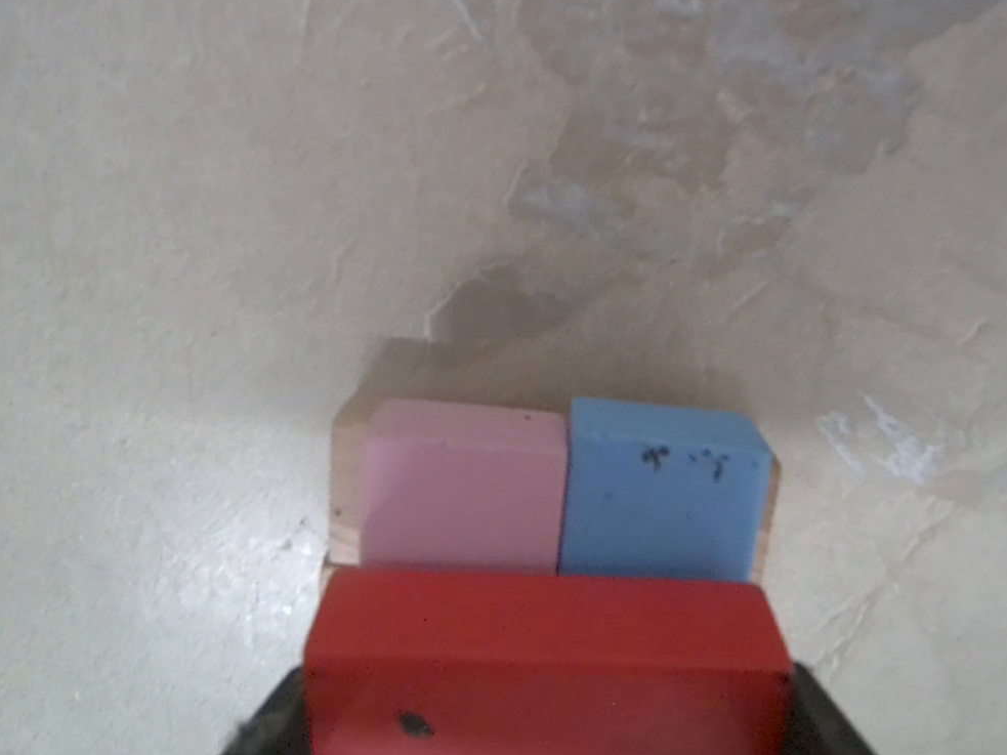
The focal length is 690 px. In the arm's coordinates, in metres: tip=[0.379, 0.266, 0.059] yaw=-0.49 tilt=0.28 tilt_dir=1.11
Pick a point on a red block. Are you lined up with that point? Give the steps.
Red block: pixel (510, 700)
Going straight down, the gripper lands at: (537, 718)
Offset right in the picture ≈ -0.003 m
Offset up in the picture ≈ 0.008 m
Picture right, in the arm's axes = (cos(yaw), sin(yaw)) = (cos(-0.49), sin(-0.49)) = (0.882, -0.471)
Picture up, in the arm's axes = (-sin(yaw), cos(yaw)) = (0.471, 0.882)
Move = offset right × picture right + offset up × picture up = -0.003 × (0.882, -0.471) + 0.008 × (0.471, 0.882) = (0.001, 0.008) m
New position = tip + move = (0.379, 0.266) + (0.001, 0.008) = (0.380, 0.274) m
Distance to move = √(0.001² + 0.008²) = 0.008 m
Lined up (within 0.02 m)? 0.008 < 0.02, so yes
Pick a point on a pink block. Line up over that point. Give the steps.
Pink block: pixel (463, 469)
Going straight down, the gripper lands at: (537, 718)
Offset right in the picture ≈ -0.010 m
Offset up in the picture ≈ 0.030 m
Picture right, in the arm's axes = (cos(yaw), sin(yaw)) = (cos(-0.49), sin(-0.49)) = (0.882, -0.471)
Picture up, in the arm's axes = (-sin(yaw), cos(yaw)) = (0.471, 0.882)
Move = offset right × picture right + offset up × picture up = -0.010 × (0.882, -0.471) + 0.030 × (0.471, 0.882) = (0.005, 0.031) m
New position = tip + move = (0.379, 0.266) + (0.005, 0.031) = (0.384, 0.297) m
Distance to move = √(0.005² + 0.031²) = 0.031 m
Lined up before moving (within 0.02 m)? 0.031 ≥ 0.02, so no
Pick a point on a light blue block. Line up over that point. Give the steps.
Light blue block: pixel (668, 469)
Going straight down, the gripper lands at: (537, 718)
Offset right in the picture ≈ 0.019 m
Offset up in the picture ≈ 0.030 m
Picture right, in the arm's axes = (cos(yaw), sin(yaw)) = (cos(-0.49), sin(-0.49)) = (0.882, -0.471)
Picture up, in the arm's axes = (-sin(yaw), cos(yaw)) = (0.471, 0.882)
Move = offset right × picture right + offset up × picture up = 0.019 × (0.882, -0.471) + 0.030 × (0.471, 0.882) = (0.031, 0.018) m
New position = tip + move = (0.379, 0.266) + (0.031, 0.018) = (0.410, 0.284) m
Distance to move = √(0.031² + 0.018²) = 0.036 m
Lined up before moving (within 0.02 m)? 0.036 ≥ 0.02, so no
